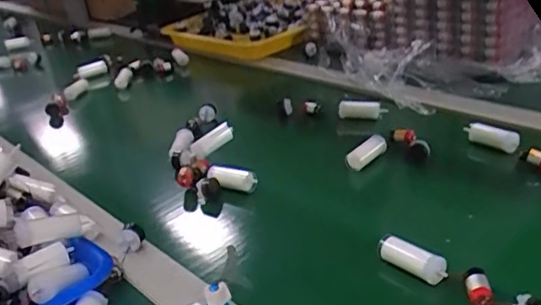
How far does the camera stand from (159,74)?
1036 millimetres

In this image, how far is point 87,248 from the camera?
459 millimetres

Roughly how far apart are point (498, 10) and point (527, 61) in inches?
3.57

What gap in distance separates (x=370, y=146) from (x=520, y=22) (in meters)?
0.320

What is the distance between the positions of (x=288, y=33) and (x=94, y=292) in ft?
2.345

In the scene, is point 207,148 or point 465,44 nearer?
point 207,148

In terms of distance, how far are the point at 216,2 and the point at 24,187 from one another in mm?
829

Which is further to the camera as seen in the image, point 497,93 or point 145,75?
point 145,75

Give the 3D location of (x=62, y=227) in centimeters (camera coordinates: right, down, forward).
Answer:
(-16.6, 6.0, 45.5)

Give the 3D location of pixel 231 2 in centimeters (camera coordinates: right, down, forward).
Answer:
(-8.9, -34.1, 129.4)

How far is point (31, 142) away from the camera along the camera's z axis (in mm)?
946

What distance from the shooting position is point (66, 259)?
443mm

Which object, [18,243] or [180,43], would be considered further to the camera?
[180,43]

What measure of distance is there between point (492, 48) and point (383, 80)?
148 mm

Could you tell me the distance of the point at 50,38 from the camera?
1278 mm

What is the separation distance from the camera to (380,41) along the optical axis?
91.3 centimetres

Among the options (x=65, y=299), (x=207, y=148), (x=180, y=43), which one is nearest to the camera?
(x=65, y=299)

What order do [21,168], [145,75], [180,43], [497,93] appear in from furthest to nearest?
[180,43] → [145,75] → [497,93] → [21,168]

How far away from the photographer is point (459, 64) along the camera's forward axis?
0.775 m

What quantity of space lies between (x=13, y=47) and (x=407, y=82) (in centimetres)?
84.5

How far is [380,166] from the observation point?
62.1 centimetres

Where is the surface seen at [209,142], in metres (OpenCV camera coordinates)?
(-0.069, -0.011, 0.644)

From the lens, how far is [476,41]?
763 mm
